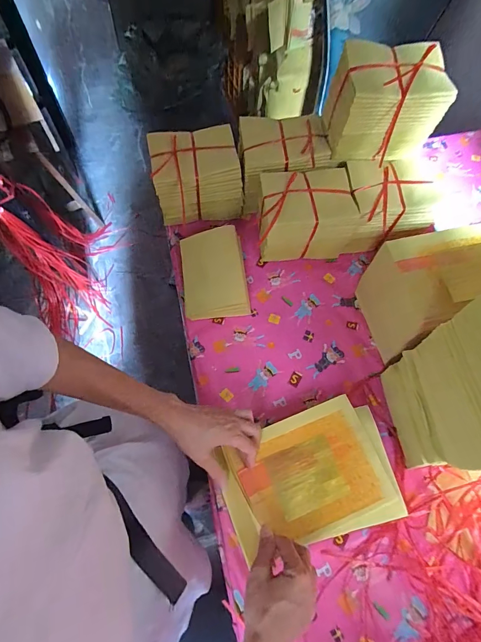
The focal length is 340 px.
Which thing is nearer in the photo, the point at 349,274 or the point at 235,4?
the point at 349,274

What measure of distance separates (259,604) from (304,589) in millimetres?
51

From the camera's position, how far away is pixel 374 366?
623mm

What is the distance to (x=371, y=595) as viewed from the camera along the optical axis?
0.49 meters

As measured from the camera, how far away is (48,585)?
0.20 meters

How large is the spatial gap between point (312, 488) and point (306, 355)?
0.23 m

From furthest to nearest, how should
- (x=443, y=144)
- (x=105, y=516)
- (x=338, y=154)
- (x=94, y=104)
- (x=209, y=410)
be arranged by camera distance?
(x=94, y=104)
(x=443, y=144)
(x=338, y=154)
(x=209, y=410)
(x=105, y=516)

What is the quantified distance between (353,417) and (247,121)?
0.58 meters

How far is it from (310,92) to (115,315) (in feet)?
3.84

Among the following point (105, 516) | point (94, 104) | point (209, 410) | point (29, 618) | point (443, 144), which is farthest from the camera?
point (94, 104)

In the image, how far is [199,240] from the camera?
661 millimetres

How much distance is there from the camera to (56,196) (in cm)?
147.0

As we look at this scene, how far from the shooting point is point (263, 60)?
1.38 metres

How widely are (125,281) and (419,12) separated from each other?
54.21 inches

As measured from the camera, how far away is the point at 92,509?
286mm

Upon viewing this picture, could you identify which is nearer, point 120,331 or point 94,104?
point 120,331

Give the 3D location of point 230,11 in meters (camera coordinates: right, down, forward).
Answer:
(-0.042, -1.259, 1.396)

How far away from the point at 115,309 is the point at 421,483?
4.166 feet

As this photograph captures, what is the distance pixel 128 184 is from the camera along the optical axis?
1.68 metres

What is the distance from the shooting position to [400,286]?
22.36 inches

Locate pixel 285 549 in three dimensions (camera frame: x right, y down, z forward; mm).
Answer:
(55, 277, 415)

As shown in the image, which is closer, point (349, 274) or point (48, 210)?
point (349, 274)

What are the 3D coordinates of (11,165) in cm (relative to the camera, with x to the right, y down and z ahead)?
(-87.5, -59.2, 130.7)
